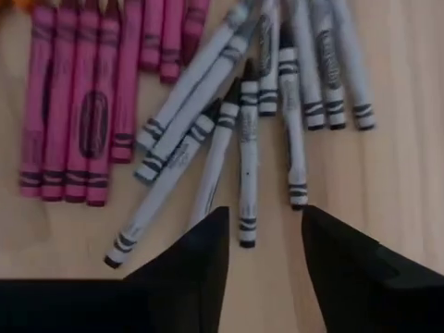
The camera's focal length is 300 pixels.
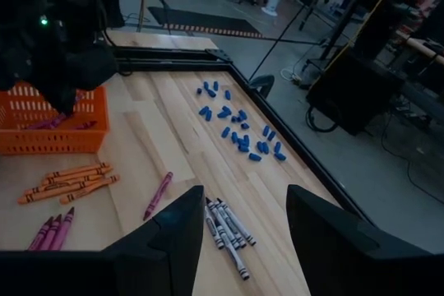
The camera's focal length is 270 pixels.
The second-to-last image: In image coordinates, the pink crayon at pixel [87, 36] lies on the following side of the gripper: left.
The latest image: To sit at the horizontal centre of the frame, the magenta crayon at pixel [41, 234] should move right.
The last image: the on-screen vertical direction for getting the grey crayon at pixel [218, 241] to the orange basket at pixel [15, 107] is up
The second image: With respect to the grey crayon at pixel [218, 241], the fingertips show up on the right side of the frame.
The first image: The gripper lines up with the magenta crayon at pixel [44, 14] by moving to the left.
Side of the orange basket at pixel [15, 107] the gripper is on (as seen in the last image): right
